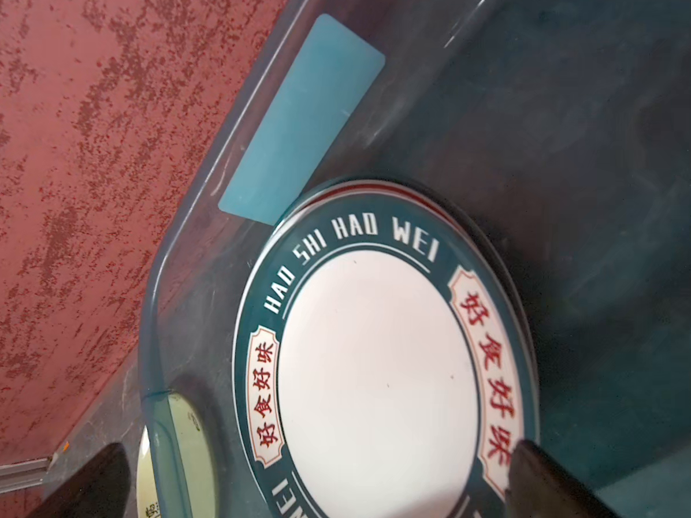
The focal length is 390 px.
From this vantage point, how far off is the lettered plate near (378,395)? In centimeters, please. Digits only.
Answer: 19.6
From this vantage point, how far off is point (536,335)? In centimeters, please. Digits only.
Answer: 18.1
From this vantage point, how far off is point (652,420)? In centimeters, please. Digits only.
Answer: 15.4
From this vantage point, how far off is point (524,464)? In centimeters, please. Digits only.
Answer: 8.9
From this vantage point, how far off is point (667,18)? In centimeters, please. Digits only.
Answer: 16.1
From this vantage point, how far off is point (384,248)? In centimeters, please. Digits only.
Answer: 19.7
